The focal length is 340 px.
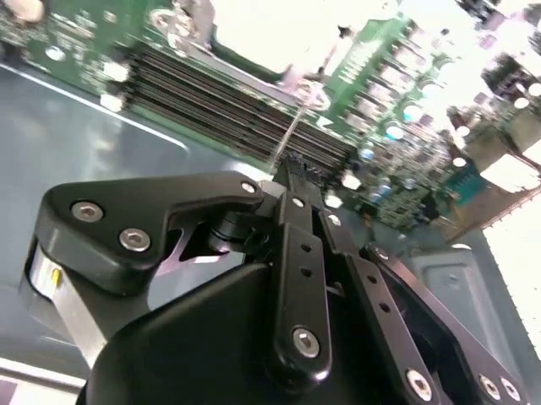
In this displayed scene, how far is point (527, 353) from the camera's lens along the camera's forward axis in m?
0.150

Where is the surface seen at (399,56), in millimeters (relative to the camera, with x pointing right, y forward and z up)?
(64, 163, 71)

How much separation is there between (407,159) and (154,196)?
174mm

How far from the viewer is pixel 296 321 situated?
0.065 meters

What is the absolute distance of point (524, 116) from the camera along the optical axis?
0.579ft

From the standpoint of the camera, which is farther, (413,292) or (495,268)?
(495,268)

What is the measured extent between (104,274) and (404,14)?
16.6cm

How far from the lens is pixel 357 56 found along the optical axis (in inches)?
6.75

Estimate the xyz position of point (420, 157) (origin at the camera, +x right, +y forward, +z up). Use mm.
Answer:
(95, 209, 27)

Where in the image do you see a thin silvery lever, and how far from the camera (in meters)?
[295, 122], 0.202 meters

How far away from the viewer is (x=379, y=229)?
251 mm

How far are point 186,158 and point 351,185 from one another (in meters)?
0.104

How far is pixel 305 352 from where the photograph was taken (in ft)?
0.198

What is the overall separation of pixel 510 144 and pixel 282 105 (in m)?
0.124

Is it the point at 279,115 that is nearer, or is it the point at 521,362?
the point at 521,362

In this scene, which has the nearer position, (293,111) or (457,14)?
(457,14)

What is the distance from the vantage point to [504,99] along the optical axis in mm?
177

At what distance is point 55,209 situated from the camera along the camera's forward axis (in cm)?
6.8
